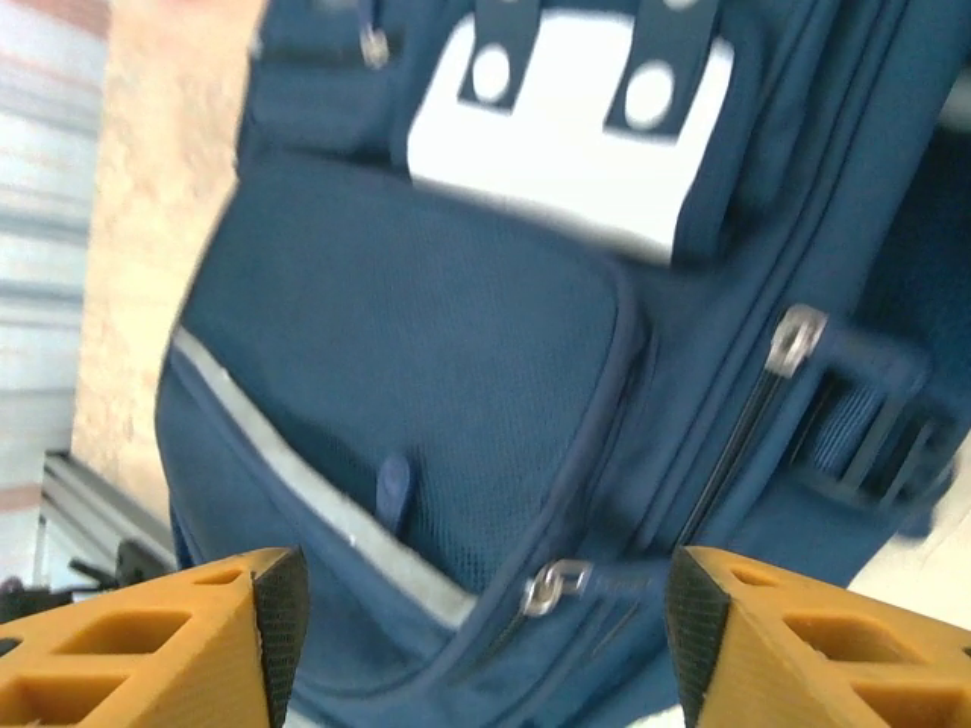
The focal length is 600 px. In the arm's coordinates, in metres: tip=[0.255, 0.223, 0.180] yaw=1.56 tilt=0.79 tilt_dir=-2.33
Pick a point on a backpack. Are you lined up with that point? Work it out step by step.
Backpack: at (578, 288)
Spot straight below the gripper: (662, 510)
Gap right in the picture ≈ -0.028 m
Gap up in the picture ≈ 0.061 m
Picture right, in the arm's axes = (cos(yaw), sin(yaw)) = (cos(1.56), sin(1.56)) = (0.011, 1.000)
Picture up, in the arm's axes = (-sin(yaw), cos(yaw)) = (-1.000, 0.011)
Move = gap right × picture right + gap up × picture up = -0.028 × (0.011, 1.000) + 0.061 × (-1.000, 0.011) = (-0.061, -0.027) m
Target = tip + move = (0.255, 0.223) + (-0.061, -0.027) = (0.194, 0.196) m
Length of the move = √((-0.061)² + (-0.027)²) = 0.067 m
Lined up (within 0.02 m)? 0.067 ≥ 0.02, so no
